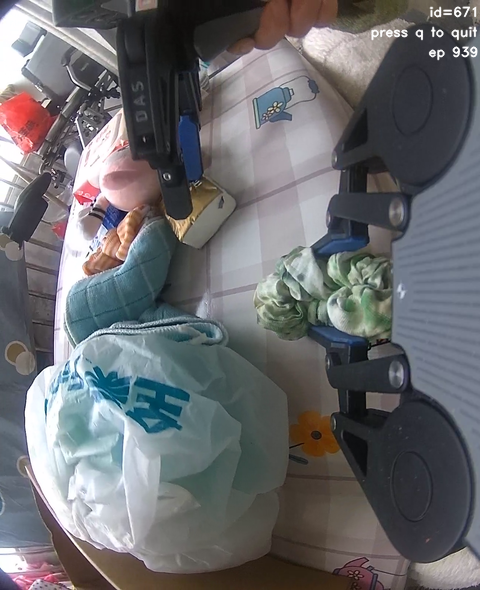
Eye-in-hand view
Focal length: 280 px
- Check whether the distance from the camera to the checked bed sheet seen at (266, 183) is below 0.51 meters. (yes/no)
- Yes
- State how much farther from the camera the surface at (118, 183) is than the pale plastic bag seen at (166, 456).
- 0.123 meters
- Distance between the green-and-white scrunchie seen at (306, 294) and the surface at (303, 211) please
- 0.083 meters
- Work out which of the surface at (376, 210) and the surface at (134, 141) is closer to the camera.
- The surface at (376, 210)
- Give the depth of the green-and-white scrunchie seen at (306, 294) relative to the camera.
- 0.139 meters
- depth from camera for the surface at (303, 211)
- 0.194 meters
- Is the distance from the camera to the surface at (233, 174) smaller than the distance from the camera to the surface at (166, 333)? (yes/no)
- No
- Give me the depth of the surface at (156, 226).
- 0.231 meters
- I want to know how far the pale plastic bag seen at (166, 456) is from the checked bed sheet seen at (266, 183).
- 0.205 meters
